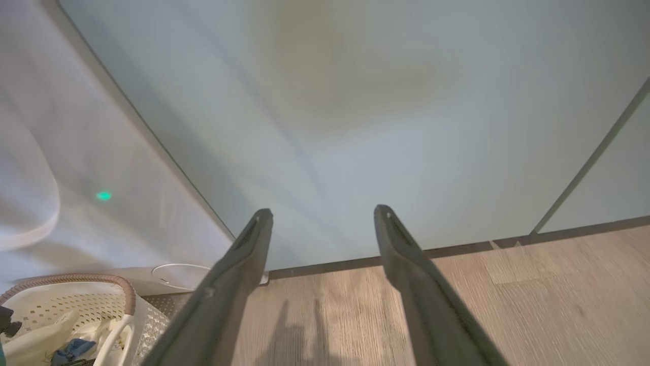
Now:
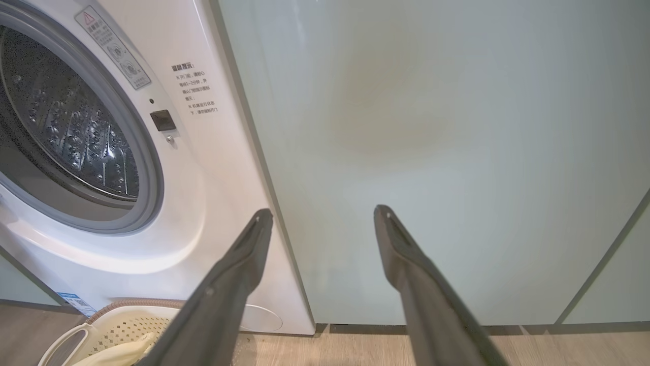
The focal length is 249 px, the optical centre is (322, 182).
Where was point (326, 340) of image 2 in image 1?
[283, 286]
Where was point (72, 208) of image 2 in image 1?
out of view
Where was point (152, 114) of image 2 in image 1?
out of view
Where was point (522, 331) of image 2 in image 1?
[492, 246]
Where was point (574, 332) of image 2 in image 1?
[546, 240]
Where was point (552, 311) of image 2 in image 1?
[526, 224]
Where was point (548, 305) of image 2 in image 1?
[524, 216]
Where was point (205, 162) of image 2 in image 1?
out of view
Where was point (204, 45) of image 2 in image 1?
out of view
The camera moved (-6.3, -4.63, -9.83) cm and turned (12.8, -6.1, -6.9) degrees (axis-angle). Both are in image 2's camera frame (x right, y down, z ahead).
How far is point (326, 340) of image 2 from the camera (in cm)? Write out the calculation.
In image 1: (283, 286)
Lens distortion: small
With the camera's turn undone = (283, 286) rotated by (-12.8, 6.1, 6.9) degrees = (289, 352)
Parallax in x = 289 − 326 = -37 px
Pixels from centre = 289 − 322 = -33 px
Depth = (focal length × move right − pixels from centre × move ahead) ÷ parallax = (249 × (-6.3) − (-33) × (-9.83)) ÷ (-37) = (-1568.7 − 324.39) ÷ (-37) = -1893.09 ÷ (-37) = 51.2 cm
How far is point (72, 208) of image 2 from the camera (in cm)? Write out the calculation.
In image 1: out of view, so can't triangulate
Depth by eye ≈ 40.1 cm
